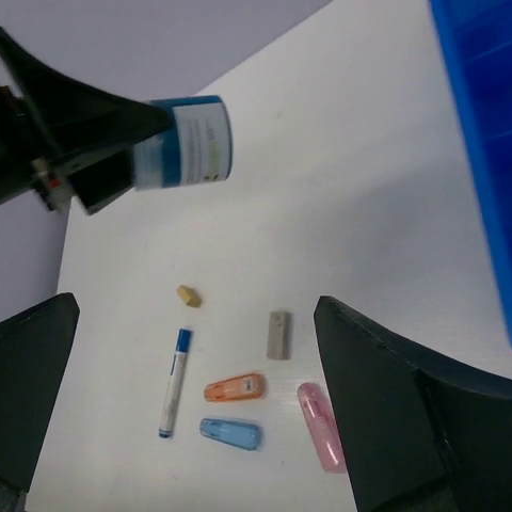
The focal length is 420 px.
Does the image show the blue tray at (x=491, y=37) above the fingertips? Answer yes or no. yes
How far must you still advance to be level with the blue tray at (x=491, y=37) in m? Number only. 0.335
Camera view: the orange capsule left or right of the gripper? right
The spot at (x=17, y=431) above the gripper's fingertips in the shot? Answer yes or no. no
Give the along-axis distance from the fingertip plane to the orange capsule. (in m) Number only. 0.108
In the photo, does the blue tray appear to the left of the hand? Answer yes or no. no
